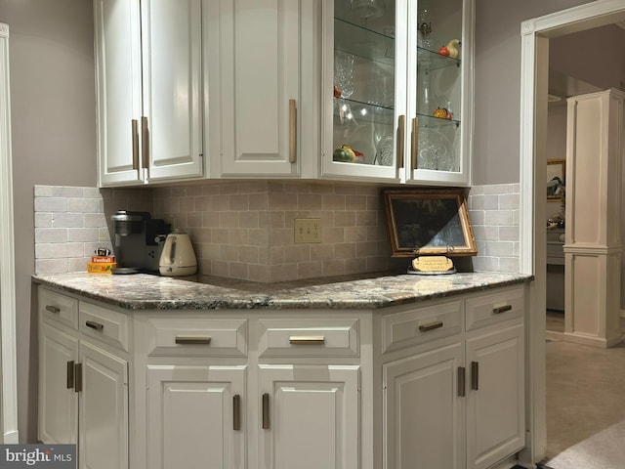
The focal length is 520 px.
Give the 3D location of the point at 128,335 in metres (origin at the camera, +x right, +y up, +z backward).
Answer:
(-0.65, -0.36, -1.85)

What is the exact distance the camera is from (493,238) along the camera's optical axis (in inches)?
104

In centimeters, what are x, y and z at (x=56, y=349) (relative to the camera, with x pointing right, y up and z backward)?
(-118, -53, -240)

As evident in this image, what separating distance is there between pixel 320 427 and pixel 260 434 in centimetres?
21

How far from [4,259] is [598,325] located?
181 inches

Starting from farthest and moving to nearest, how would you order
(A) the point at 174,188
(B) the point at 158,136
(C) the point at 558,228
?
1. (C) the point at 558,228
2. (A) the point at 174,188
3. (B) the point at 158,136

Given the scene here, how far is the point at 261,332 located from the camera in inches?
71.1

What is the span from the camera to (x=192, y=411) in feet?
5.99

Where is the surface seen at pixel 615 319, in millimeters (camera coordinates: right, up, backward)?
(2733, -761, -4715)

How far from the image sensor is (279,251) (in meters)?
2.34

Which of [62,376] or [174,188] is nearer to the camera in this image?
[62,376]

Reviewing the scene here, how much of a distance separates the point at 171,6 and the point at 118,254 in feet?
4.26

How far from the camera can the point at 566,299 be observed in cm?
482

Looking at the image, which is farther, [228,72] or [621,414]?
[621,414]

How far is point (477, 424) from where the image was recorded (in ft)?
7.32

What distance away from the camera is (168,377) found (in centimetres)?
183

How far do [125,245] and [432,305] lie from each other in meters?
1.65

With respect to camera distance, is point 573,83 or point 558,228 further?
point 558,228

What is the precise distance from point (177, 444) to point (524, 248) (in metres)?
1.77

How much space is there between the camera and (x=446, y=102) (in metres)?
2.65

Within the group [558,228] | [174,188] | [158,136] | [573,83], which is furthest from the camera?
[558,228]

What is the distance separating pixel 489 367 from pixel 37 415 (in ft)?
7.17

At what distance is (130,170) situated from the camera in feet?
8.17
